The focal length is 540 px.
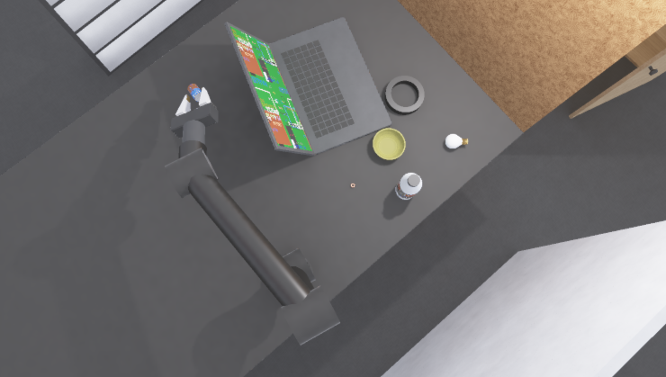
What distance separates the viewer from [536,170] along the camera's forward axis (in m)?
2.235

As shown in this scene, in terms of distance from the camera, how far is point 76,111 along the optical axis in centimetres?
220.6

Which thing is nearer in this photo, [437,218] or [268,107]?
[268,107]

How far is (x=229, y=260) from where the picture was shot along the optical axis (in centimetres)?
139.6

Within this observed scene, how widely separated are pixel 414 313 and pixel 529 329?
81.8cm

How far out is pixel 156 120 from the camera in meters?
1.459

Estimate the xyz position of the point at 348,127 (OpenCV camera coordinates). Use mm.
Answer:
(42, -165, 1464)

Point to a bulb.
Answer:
[454, 141]

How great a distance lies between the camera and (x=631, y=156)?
7.425 ft

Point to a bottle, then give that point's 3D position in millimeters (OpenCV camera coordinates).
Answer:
(409, 185), at (187, -7, 1342)

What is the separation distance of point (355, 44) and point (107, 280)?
909mm

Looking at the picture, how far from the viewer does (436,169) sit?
57.64 inches

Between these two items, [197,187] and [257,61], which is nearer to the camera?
[197,187]

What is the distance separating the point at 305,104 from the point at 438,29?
71.5 cm

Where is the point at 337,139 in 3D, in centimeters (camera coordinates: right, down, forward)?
(1.1, -13.0, 145.6)

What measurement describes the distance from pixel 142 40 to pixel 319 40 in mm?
1087

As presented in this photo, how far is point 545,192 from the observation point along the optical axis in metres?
2.219

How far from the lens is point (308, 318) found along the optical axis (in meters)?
1.044

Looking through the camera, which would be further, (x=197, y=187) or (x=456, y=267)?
(x=456, y=267)

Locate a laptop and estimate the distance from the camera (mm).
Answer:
(311, 87), 1481 mm
